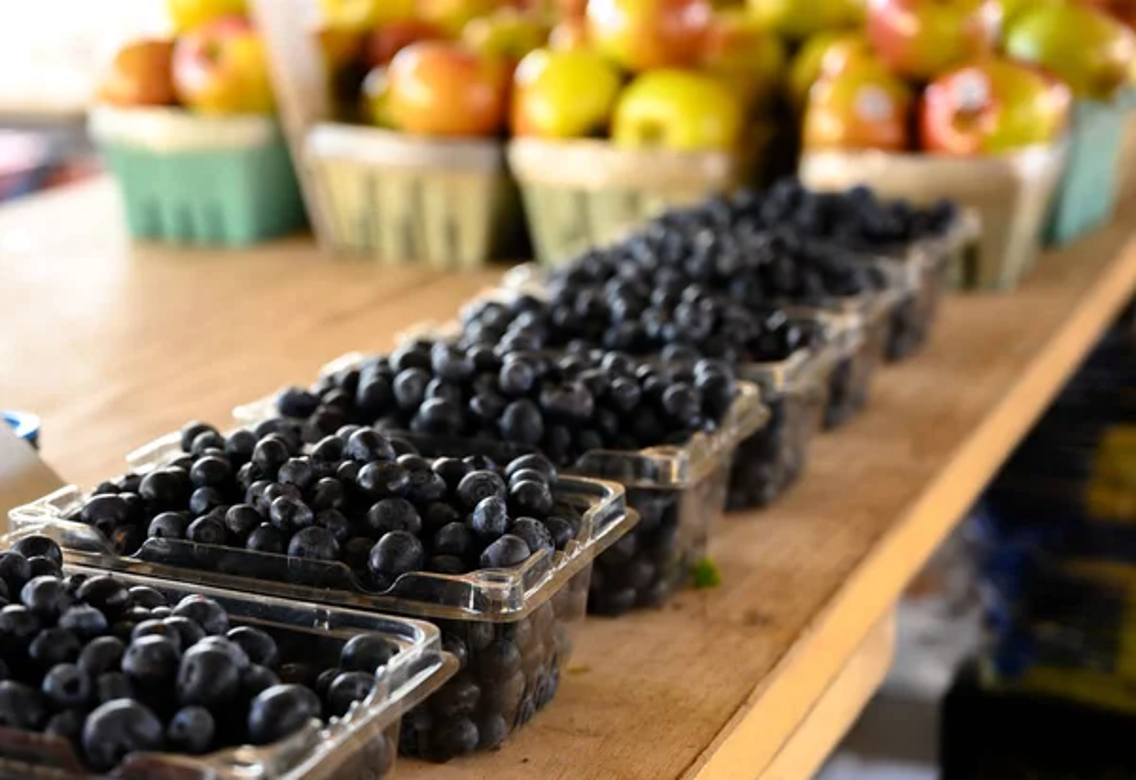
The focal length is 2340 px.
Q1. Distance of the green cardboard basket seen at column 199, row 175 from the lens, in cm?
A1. 137.7 centimeters

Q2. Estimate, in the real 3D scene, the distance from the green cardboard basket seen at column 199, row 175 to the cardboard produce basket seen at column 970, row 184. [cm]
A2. 44.7 centimeters

